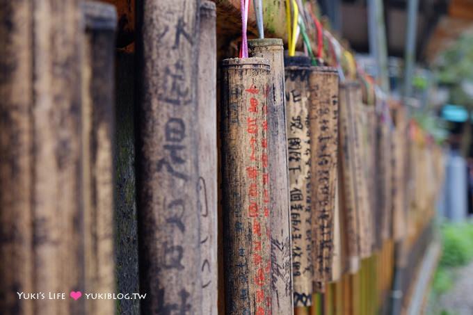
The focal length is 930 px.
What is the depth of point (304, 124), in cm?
109.3
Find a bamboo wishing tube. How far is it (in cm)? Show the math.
Position in the image: (299, 175)
Opposite edges: (297, 58), (303, 304)
Size in the image = √((303 - 297)² + (304 - 58)²) = 246 px
Real size ≈ 29.0 cm
Depth = focal length · real size / size in the image = 930 · 29.0 / 246 = 109.6 cm
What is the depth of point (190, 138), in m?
0.812
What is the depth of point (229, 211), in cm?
92.9
